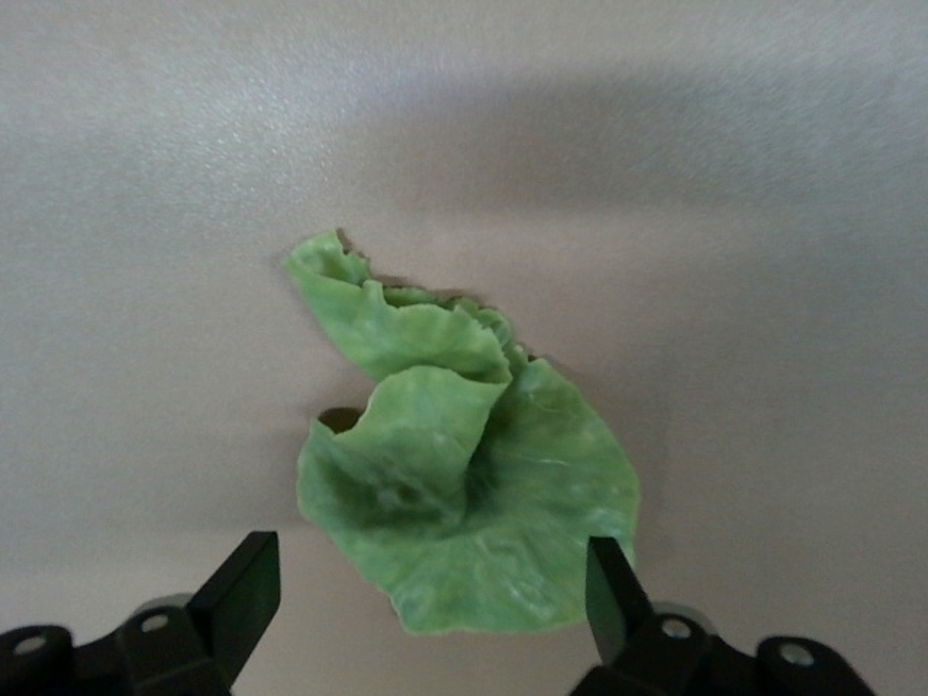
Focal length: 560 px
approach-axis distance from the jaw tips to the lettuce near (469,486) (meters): 0.013
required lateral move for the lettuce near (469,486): right
